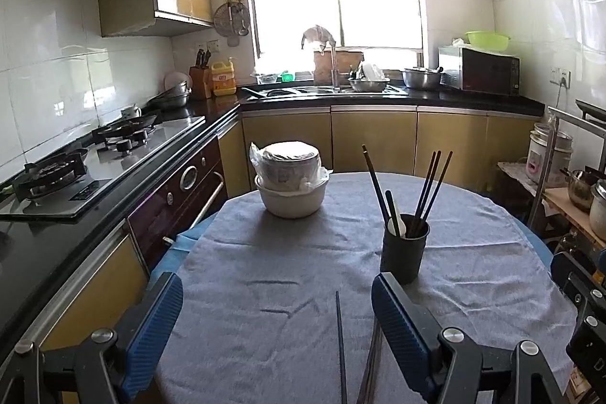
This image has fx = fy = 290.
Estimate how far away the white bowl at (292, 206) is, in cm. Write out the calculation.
True size ≈ 15.0 cm
Opposite edges: (260, 197), (323, 197)
Apparent size = 323 - 260 = 63 px
Depth = focal length · true size / apparent size = 290 · 15.0 / 63 = 69.0 cm
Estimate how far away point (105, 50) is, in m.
1.079
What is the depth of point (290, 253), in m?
0.586
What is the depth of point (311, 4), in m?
1.581
